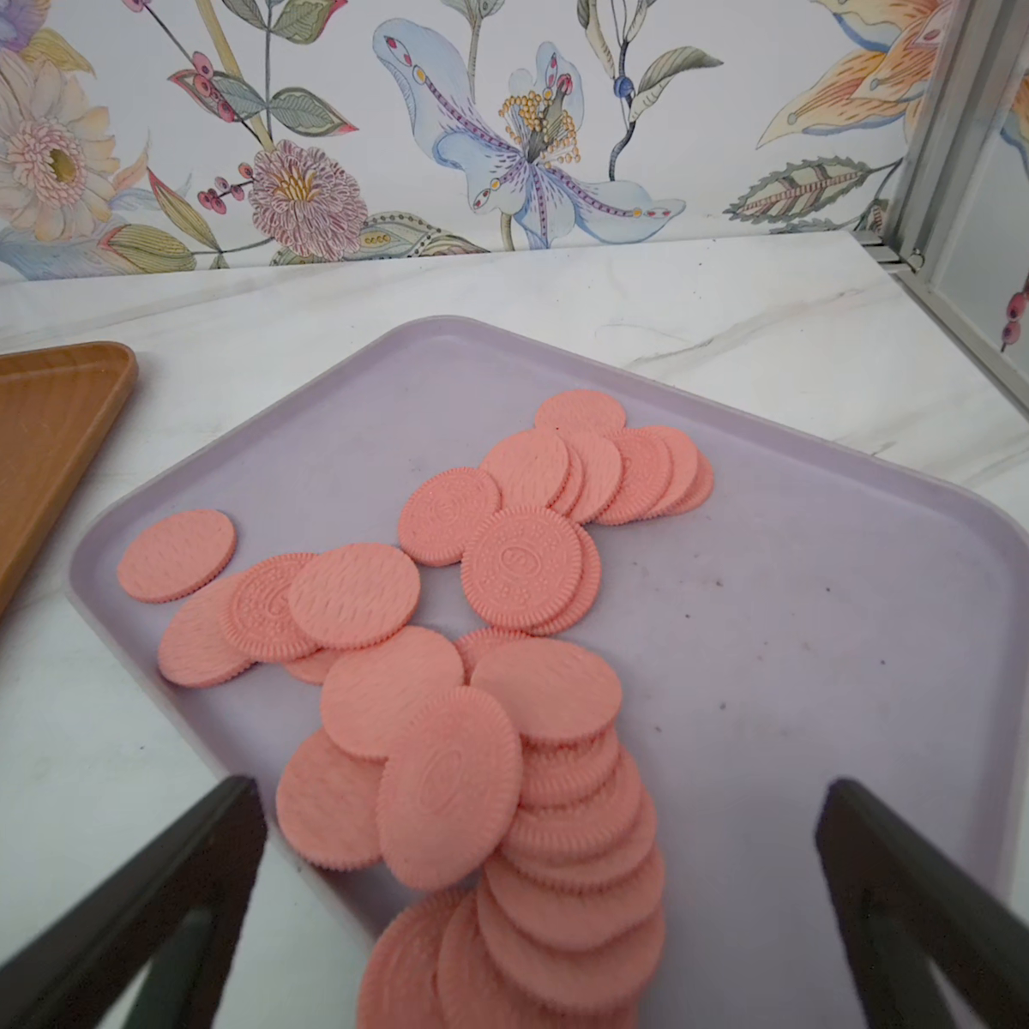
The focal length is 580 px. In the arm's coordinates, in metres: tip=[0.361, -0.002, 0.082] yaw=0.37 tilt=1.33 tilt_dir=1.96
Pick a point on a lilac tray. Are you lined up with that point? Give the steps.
Lilac tray: at (819, 623)
Spot straight below the gripper: (555, 917)
Offset right in the image: about 0.088 m
Offset up in the image: about 0.082 m
Image right, in the arm's axes = (cos(yaw), sin(yaw)) = (cos(0.37), sin(0.37)) = (0.932, 0.362)
Image up, in the arm's axes = (-sin(yaw), cos(yaw)) = (-0.362, 0.932)
Move = offset right * image right + offset up * image up = 0.088 * (0.932, 0.362) + 0.082 * (-0.362, 0.932) = (0.052, 0.108) m
New position = tip + move = (0.361, -0.002) + (0.052, 0.108) = (0.413, 0.106) m
Length of the move = sqrt(0.052^2 + 0.108^2) = 0.120 m
Lined up (within 0.02 m)? 0.120 >= 0.02, so no
